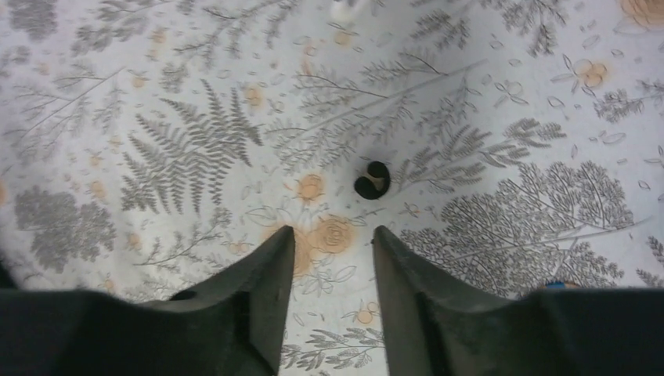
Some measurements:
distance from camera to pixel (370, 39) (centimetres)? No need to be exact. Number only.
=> 22
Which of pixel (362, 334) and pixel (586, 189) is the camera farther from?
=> pixel (362, 334)
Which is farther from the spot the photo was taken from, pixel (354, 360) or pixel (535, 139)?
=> pixel (354, 360)
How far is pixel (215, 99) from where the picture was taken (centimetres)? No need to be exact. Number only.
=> 26
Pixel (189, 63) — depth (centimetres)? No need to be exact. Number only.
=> 27
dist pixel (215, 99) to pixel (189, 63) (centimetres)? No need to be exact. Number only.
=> 4
